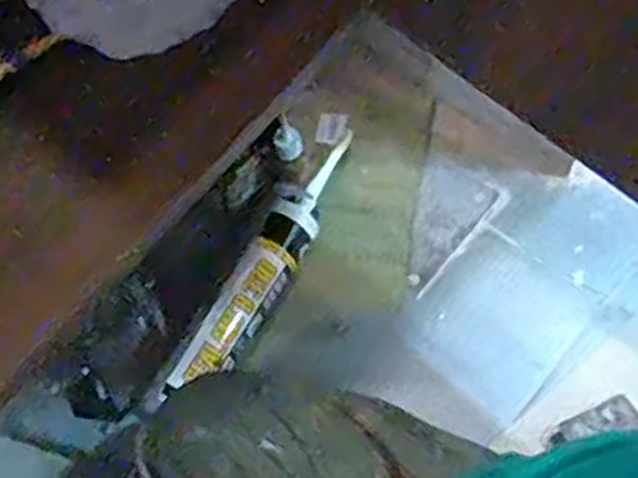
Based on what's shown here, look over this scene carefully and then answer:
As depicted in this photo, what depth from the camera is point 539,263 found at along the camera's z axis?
76.1 centimetres

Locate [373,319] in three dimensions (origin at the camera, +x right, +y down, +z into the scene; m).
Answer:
(0.046, 0.068, 0.742)

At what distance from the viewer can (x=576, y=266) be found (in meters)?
0.756

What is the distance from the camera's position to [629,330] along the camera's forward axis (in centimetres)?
73.9

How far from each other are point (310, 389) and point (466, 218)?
0.210 meters

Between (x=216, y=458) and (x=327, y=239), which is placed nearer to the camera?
(x=216, y=458)

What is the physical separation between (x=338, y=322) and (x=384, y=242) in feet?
0.294

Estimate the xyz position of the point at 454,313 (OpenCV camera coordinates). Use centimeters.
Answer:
(11.5, 6.4, 75.4)

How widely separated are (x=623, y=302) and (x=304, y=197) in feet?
0.917

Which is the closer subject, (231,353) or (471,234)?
(231,353)

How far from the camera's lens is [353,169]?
79.9 cm

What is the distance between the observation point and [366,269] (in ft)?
2.500

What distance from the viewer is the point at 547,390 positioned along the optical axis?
72.7 cm

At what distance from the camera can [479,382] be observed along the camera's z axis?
28.78 inches

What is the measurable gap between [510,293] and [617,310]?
86mm

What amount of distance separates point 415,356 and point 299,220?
0.492 feet

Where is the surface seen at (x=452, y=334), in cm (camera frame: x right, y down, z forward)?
(11.3, 8.2, 74.7)

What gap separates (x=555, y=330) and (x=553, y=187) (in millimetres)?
126

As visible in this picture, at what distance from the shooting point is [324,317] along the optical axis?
729mm

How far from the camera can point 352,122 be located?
811 mm
